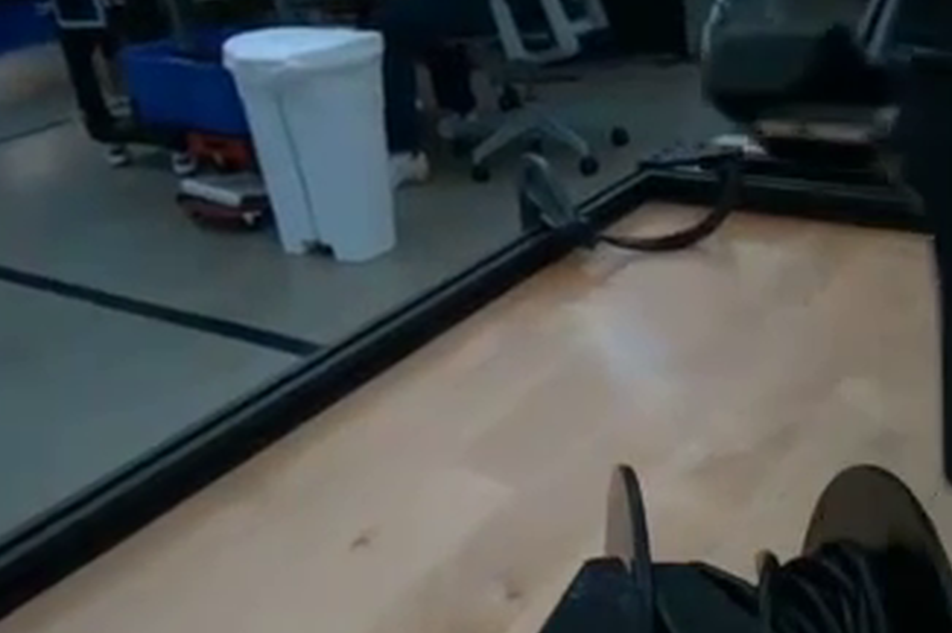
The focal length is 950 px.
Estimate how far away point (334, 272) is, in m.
2.818
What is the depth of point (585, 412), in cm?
44.6
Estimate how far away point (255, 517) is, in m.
0.391
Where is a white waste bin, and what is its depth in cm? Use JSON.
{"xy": [305, 68], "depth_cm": 257.0}
